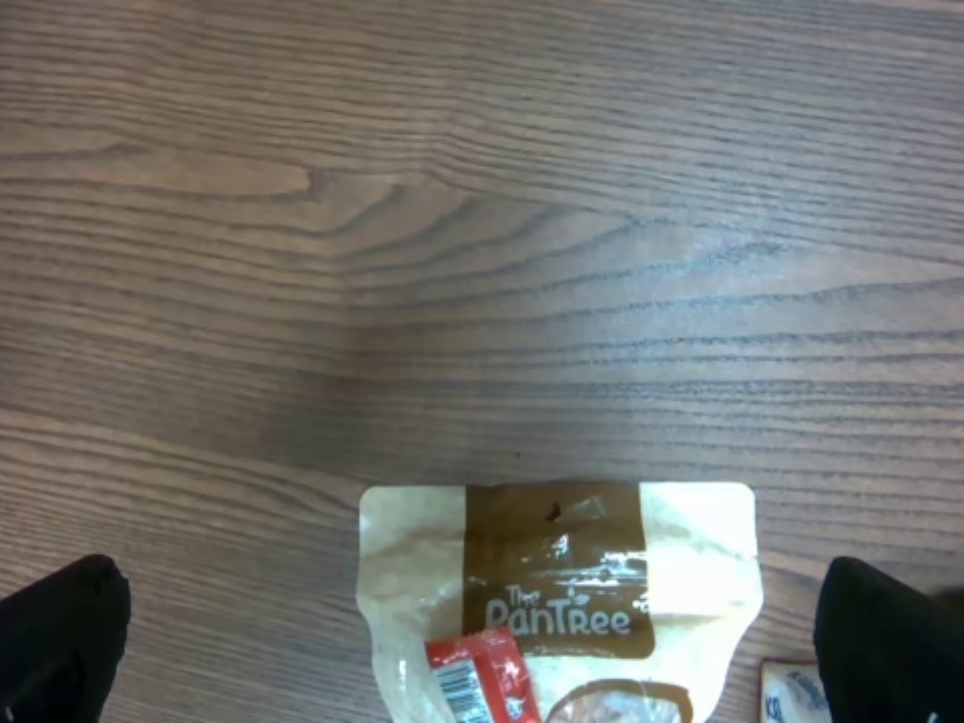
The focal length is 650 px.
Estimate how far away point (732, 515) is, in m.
0.254
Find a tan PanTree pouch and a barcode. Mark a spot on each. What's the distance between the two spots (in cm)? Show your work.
Tan PanTree pouch: at (607, 565), depth: about 24.8 cm
Barcode: at (454, 675), depth: about 23.9 cm
Offset in the image plane: about 6.9 cm
Depth offset = 24.8 - 23.9 = 0.9 cm
Distance = sqrt(offset in the image plane^2 + depth offset^2) = sqrt(6.9^2 + 0.9^2) = 7.0 cm
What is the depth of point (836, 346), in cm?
24.8
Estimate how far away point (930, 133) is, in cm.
24.0
